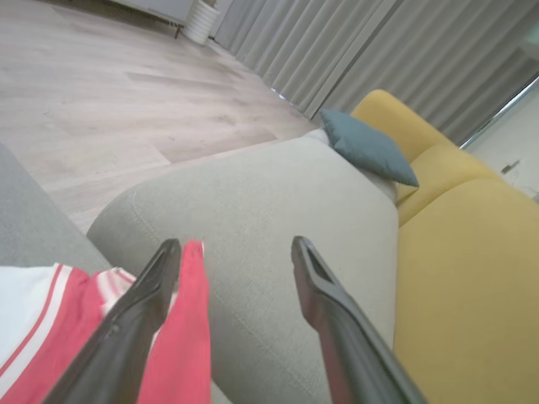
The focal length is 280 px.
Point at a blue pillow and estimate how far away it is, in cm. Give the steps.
Pixel: (366, 148)
Edge pixels: (322, 124), (414, 173)
Span in the image = √((414 − 322)² + (173 − 124)²) = 104 px
Real span ≈ 50.3 cm
Distance = focal length × real span ÷ span in the image = 280 × 50.3 ÷ 104 = 135.4 cm
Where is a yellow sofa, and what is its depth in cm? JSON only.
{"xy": [489, 280], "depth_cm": 50.3}
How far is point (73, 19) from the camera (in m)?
1.682
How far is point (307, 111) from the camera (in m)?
3.248
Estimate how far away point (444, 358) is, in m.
0.441
